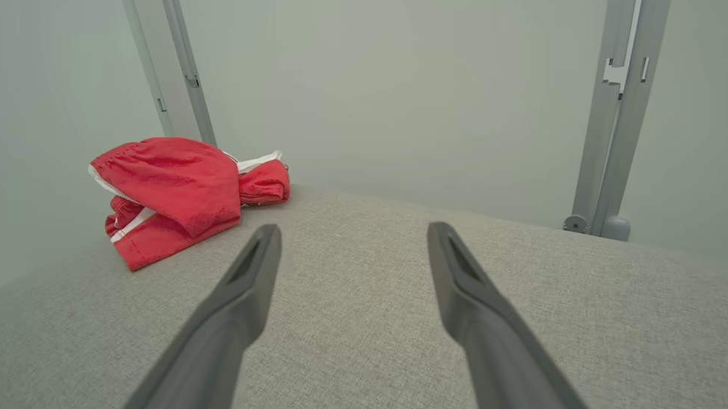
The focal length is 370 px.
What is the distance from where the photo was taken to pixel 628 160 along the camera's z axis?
522 millimetres

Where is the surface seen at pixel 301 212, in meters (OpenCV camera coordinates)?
(-0.079, 0.011, 0.459)

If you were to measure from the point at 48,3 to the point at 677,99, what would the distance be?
3.314 feet

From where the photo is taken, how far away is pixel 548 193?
22.69 inches

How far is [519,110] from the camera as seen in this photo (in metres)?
0.547

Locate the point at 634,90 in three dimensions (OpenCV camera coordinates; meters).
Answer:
(0.340, -0.143, 0.473)

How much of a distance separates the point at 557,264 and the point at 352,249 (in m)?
0.184

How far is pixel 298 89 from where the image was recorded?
29.82 inches

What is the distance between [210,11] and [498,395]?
3.113ft

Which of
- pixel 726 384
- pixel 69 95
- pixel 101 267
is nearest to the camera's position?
pixel 726 384

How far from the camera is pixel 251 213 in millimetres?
465

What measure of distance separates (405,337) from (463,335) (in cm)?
18.7

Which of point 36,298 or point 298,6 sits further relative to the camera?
point 298,6

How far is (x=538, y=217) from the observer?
1.977ft

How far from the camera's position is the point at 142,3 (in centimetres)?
77.1

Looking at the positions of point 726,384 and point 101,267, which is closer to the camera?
point 726,384

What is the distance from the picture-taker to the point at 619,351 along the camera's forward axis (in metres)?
0.239

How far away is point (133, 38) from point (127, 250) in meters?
0.624

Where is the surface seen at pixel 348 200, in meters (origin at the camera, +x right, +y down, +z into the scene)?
(-0.021, -0.005, 0.485)

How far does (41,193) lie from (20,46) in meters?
0.269

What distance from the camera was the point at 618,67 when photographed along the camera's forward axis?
0.470 metres

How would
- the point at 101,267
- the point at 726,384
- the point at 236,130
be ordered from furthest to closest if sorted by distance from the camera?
the point at 236,130
the point at 101,267
the point at 726,384

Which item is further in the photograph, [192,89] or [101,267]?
[192,89]
